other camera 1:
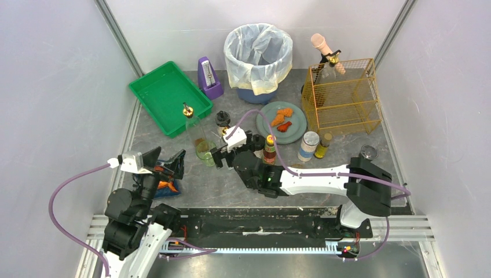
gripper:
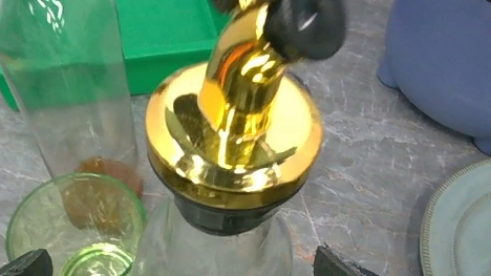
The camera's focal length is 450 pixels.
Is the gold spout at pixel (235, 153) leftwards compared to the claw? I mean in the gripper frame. nope
